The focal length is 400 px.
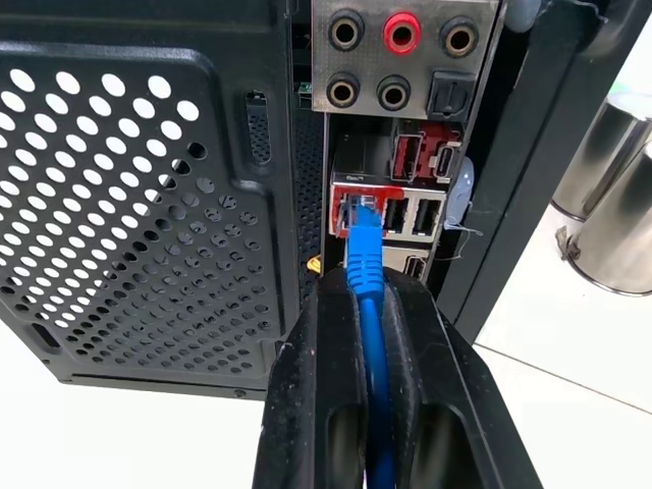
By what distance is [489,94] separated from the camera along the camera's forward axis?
0.320 feet

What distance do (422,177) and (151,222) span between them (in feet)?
0.286

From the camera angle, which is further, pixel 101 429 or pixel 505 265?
pixel 101 429

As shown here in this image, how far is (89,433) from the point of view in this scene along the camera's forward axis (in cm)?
19.6

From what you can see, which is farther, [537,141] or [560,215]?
[560,215]

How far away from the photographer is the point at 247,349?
18.3 cm

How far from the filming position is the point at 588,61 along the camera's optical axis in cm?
8.8

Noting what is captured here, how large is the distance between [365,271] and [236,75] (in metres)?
0.059

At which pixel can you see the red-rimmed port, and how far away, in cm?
[339,208], 12.3 cm

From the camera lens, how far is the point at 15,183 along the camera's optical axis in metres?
0.123

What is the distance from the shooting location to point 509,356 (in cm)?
23.5

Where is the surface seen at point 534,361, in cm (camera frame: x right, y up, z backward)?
(12.4, -6.7, -23.2)

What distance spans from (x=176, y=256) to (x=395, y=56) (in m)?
0.097

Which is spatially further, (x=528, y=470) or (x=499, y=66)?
(x=499, y=66)

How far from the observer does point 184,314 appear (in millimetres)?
166

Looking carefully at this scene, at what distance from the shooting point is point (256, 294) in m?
0.156

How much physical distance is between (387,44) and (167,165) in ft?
0.227

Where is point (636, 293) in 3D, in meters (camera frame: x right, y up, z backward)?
(0.222, -0.034, -0.280)

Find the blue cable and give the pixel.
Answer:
(364, 267)
